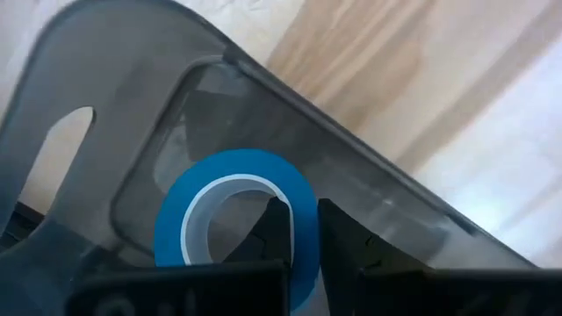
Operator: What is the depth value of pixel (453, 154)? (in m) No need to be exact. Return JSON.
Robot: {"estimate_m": 0.15}
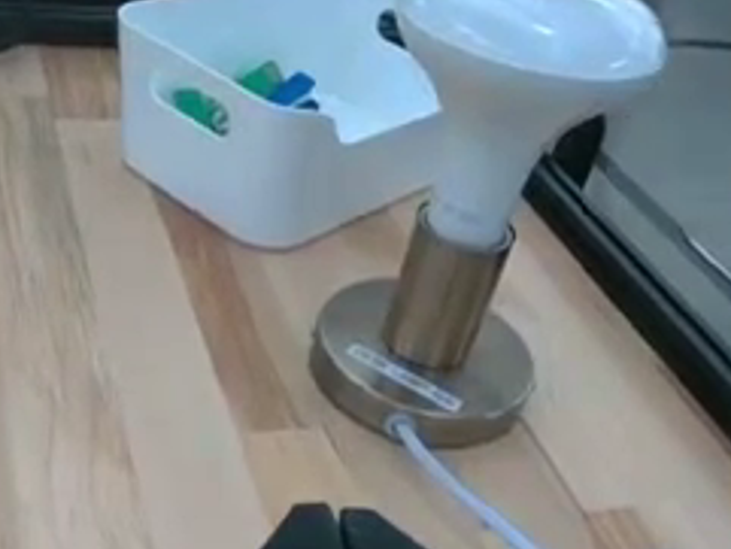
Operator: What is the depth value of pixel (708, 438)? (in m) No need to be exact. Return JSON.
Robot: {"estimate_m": 0.46}
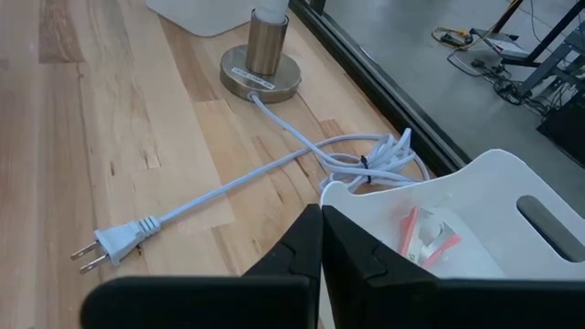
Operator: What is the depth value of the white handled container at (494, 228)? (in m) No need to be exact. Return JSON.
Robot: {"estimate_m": 0.27}
